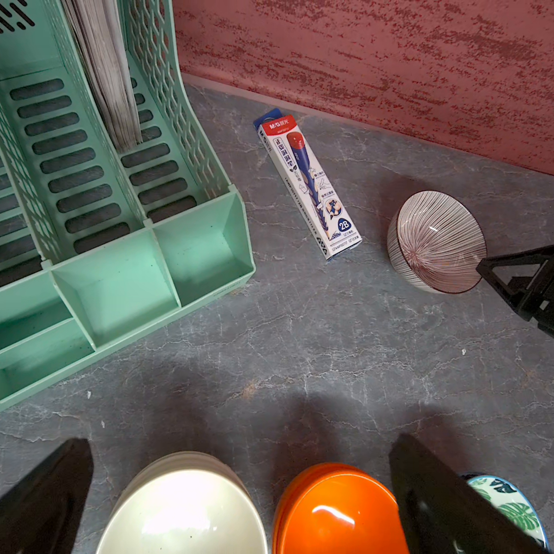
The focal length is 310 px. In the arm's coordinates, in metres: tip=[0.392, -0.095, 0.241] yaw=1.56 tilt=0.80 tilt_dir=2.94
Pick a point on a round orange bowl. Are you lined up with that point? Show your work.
Round orange bowl: pixel (336, 510)
Spot straight below the gripper: (194, 402)
Gap right in the picture ≈ 0.125 m
Gap up in the picture ≈ -0.084 m
Picture right, in the arm's axes = (cos(yaw), sin(yaw)) = (cos(1.56), sin(1.56)) = (0.011, 1.000)
Picture up, in the arm's axes = (-sin(yaw), cos(yaw)) = (-1.000, 0.011)
Move = gap right * picture right + gap up * picture up = 0.125 * (0.011, 1.000) + (-0.084) * (-1.000, 0.011) = (0.085, 0.124) m
Goal = tip + move = (0.392, -0.095) + (0.085, 0.124) = (0.477, 0.029) m
Length of the move = sqrt(0.085^2 + 0.124^2) = 0.150 m
Lined up (within 0.02 m)? 0.150 >= 0.02, so no
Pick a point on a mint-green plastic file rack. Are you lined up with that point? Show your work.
Mint-green plastic file rack: pixel (65, 243)
Spot straight below the gripper: (194, 402)
Gap right in the picture ≈ -0.137 m
Gap up in the picture ≈ 0.144 m
Picture right, in the arm's axes = (cos(yaw), sin(yaw)) = (cos(1.56), sin(1.56)) = (0.011, 1.000)
Picture up, in the arm's axes = (-sin(yaw), cos(yaw)) = (-1.000, 0.011)
Move = gap right * picture right + gap up * picture up = -0.137 * (0.011, 1.000) + 0.144 * (-1.000, 0.011) = (-0.146, -0.135) m
Goal = tip + move = (0.392, -0.095) + (-0.146, -0.135) = (0.246, -0.230) m
Length of the move = sqrt((-0.146)^2 + (-0.135)^2) = 0.199 m
Lined up (within 0.02 m)? 0.199 >= 0.02, so no
